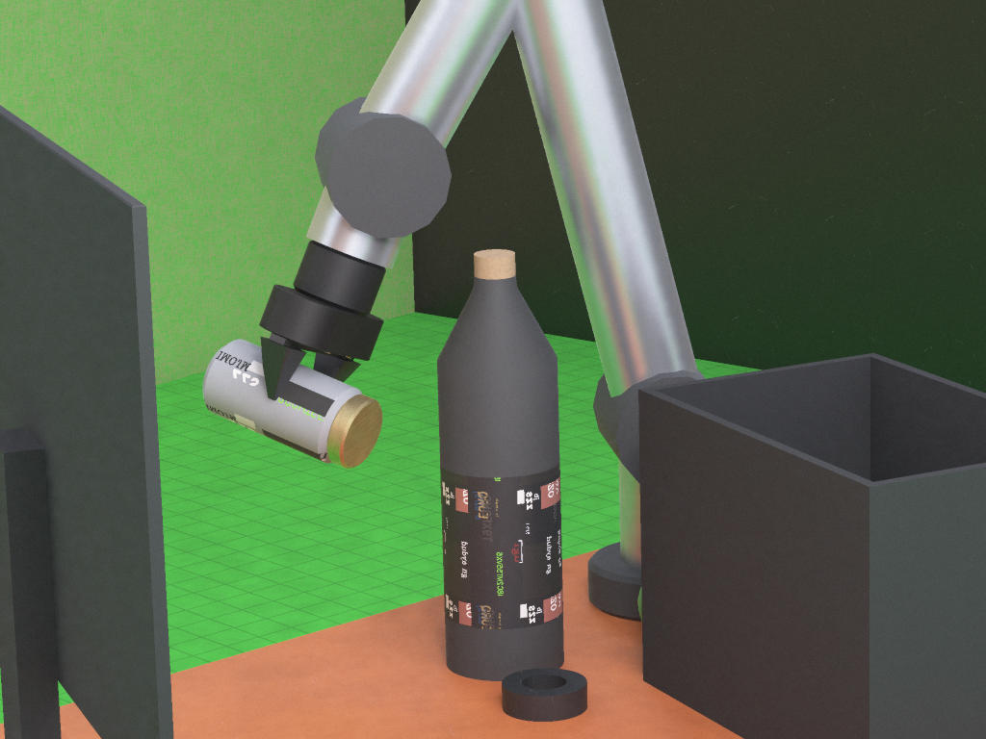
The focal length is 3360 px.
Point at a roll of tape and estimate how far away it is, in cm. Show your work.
Pixel: (544, 695)
Edges: (502, 694), (586, 694)
Size in the image = 586 - 502 = 84 px
True size ≈ 6.0 cm
Distance from the camera = focal length * true size / size in the image = 3360 * 6.0 / 84 = 240.0 cm
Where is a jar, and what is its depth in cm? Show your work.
Pixel: (298, 410)
Edges: (208, 367), (376, 440)
Size in the image = sqrt((376 - 208)^2 + (440 - 367)^2) = 183 px
True size ≈ 14.0 cm
Distance from the camera = focal length * true size / size in the image = 3360 * 14.0 / 183 = 257.0 cm
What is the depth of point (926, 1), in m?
5.49
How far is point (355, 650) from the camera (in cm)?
253.9
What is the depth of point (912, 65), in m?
5.53
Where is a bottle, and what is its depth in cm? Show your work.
Pixel: (500, 482)
Edges: (494, 249), (504, 676)
Size in the image = sqrt((504 - 494)^2 + (676 - 249)^2) = 427 px
True size ≈ 31.4 cm
Distance from the camera = focal length * true size / size in the image = 3360 * 31.4 / 427 = 247.1 cm
